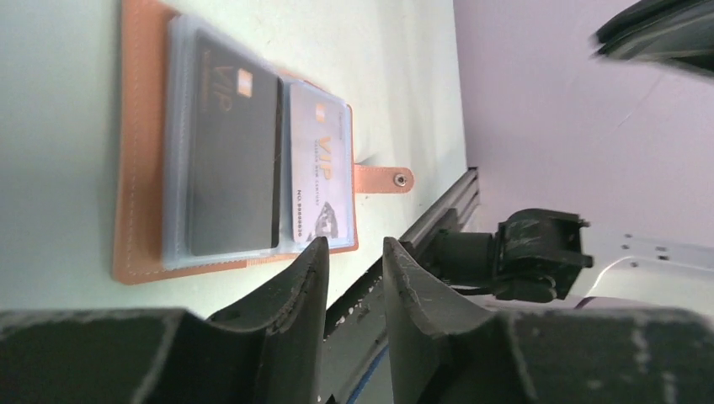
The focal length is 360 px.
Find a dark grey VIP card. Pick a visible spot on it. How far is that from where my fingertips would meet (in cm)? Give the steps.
Where the fingertips would meet: pixel (355, 246), depth ≈ 14.9 cm
Dark grey VIP card: pixel (234, 168), depth ≈ 15.5 cm
Forward = object depth - fingertip depth = 15.5 - 14.9 = 0.6 cm
Right of the fingertips ≈ -5.2 cm
Down from the fingertips ≈ -3.3 cm
Straight-line distance = √(forward² + right² + down²) = √(0.6² + (-5.2)² + (-3.3)²) = 6.2 cm
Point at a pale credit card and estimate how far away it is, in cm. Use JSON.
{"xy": [321, 157], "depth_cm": 21.4}
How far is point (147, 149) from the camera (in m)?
0.128
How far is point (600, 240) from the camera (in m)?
0.350
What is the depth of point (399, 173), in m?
0.279
